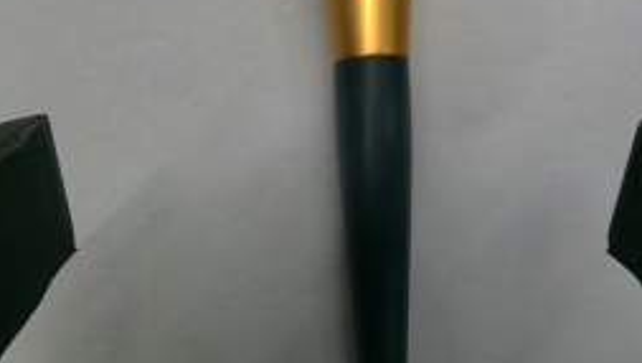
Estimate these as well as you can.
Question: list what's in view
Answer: A dark tapered handle with a gold metallic section, a plain greyish-white surface, and two black gripper fingers at the sides.

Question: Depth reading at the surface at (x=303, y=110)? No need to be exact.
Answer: 0.13 m.

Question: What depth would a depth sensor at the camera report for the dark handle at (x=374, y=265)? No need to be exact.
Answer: 0.12 m.

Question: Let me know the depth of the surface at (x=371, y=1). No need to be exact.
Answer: 0.12 m.

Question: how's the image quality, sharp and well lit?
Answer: It's fairly dim and a bit soft and grainy, but the main shapes are still clear.

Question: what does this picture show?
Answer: A close-up of a slim dark handle with a gold-coloured collar lying on a plain pale surface, between the black fingers of a gripper.

